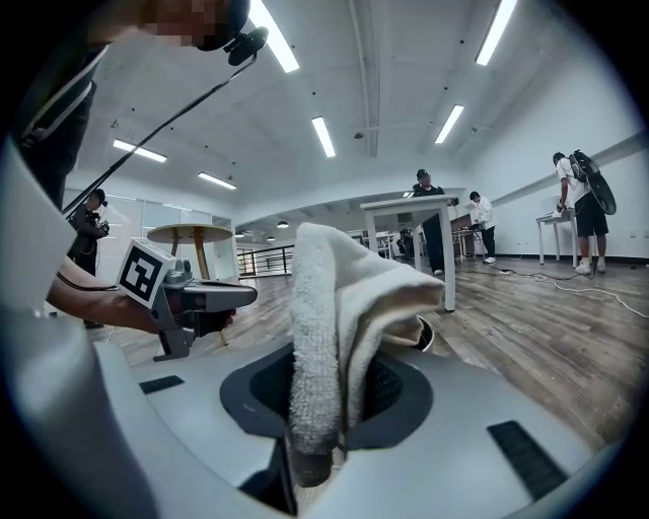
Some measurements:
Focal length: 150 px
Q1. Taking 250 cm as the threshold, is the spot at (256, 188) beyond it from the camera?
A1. Yes.

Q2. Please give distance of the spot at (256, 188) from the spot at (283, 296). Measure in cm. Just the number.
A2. 468.2

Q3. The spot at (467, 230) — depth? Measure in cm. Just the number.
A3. 284.1

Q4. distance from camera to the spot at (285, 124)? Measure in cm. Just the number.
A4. 282.8

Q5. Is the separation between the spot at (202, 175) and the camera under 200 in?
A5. Yes.

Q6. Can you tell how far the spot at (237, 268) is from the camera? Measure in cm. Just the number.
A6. 528.2

